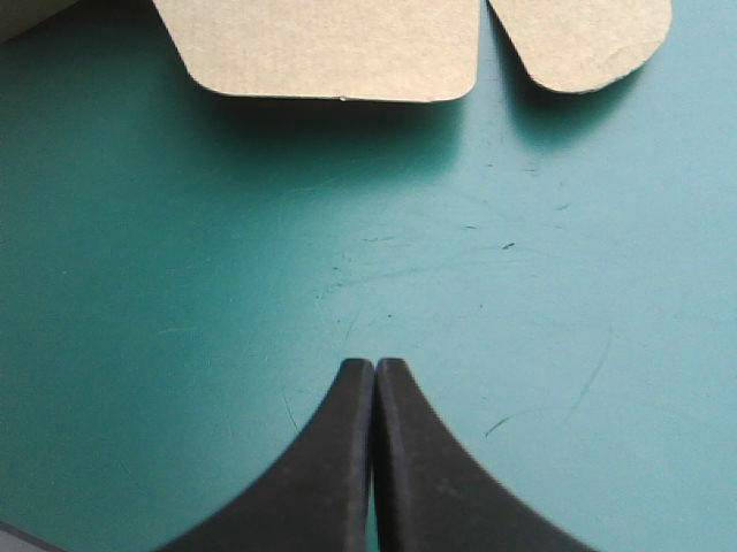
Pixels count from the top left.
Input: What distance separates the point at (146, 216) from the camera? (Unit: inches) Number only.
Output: 10.6
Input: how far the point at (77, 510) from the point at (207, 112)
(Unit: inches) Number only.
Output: 7.4
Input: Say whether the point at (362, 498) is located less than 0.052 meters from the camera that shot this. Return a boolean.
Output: false
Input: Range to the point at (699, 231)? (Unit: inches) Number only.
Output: 10.2
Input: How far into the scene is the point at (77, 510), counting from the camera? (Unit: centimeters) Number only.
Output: 22.6
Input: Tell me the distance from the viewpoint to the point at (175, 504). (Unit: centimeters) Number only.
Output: 22.6
